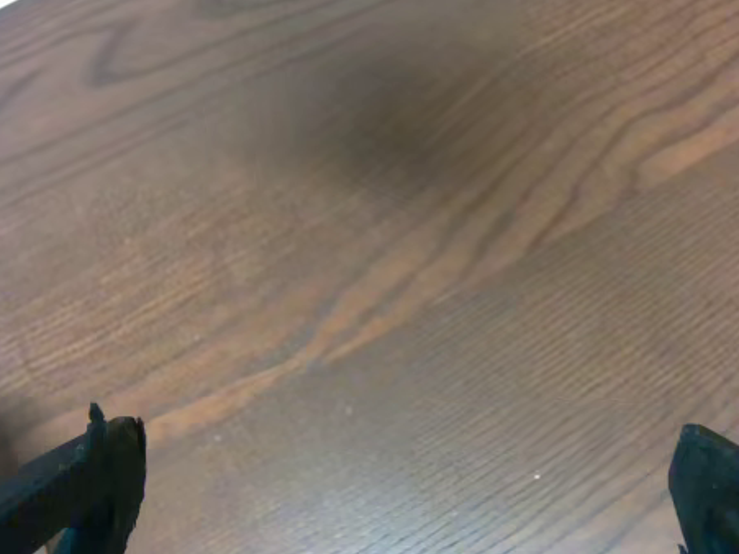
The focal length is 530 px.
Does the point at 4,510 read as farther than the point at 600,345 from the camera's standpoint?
No

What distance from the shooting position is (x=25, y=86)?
1.288 ft

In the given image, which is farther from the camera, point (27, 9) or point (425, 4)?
point (27, 9)

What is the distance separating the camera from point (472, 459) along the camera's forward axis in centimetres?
30.2

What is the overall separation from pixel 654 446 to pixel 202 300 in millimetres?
283

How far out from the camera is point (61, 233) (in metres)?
0.366

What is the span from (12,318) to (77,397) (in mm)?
71

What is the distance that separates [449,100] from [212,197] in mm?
169

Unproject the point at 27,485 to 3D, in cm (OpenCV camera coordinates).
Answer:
(-4.8, 2.9, 7.8)

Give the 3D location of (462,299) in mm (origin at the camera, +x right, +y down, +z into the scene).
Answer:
(57, 13, 320)

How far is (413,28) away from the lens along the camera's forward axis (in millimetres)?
361

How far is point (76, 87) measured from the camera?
387mm

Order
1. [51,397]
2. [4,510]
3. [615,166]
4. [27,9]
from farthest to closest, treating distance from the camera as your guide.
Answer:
[27,9]
[51,397]
[615,166]
[4,510]

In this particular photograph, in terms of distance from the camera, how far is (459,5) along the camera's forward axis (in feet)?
1.178

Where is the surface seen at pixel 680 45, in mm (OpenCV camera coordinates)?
(205, -153, 332)

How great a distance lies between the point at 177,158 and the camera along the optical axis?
0.365 metres

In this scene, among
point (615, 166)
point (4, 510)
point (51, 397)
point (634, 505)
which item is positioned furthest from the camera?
point (51, 397)

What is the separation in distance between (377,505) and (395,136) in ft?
0.743

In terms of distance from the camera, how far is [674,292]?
11.94 inches

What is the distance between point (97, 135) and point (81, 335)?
0.451ft

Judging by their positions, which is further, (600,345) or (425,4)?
(425,4)

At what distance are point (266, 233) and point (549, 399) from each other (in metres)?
0.201

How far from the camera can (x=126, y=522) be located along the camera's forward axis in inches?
3.74
